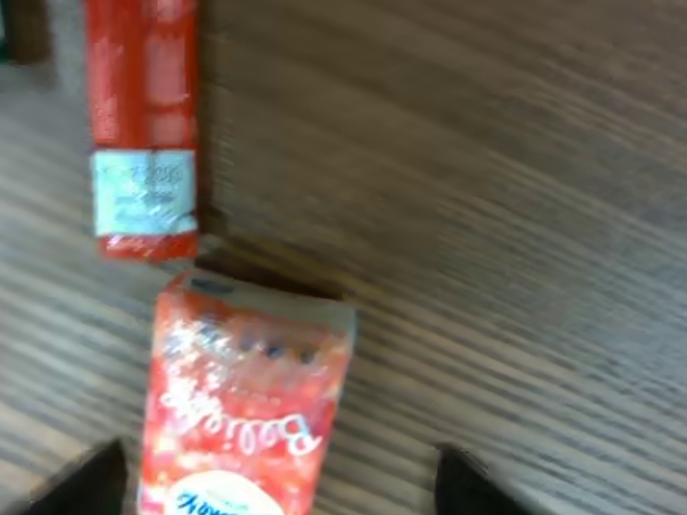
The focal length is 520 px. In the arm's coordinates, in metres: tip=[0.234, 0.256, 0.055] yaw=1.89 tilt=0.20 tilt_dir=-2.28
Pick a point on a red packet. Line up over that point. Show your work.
Red packet: pixel (245, 412)
Where the gripper would land: (294, 380)
Gap right in the image ≈ -0.013 m
Gap up in the image ≈ -0.010 m
Image right, in the arm's axes = (cos(yaw), sin(yaw)) = (cos(1.89), sin(1.89)) = (-0.314, 0.949)
Image up, in the arm's axes = (-sin(yaw), cos(yaw)) = (-0.949, -0.314)
Move = gap right × image right + gap up × image up = -0.013 × (-0.314, 0.949) + (-0.010) × (-0.949, -0.314) = (0.014, -0.009) m
New position = tip + move = (0.234, 0.256) + (0.014, -0.009) = (0.248, 0.247) m
Length of the move = √(0.014² + (-0.009)²) = 0.017 m
Lined up before the move (within 0.02 m)? 0.017 < 0.02, so yes
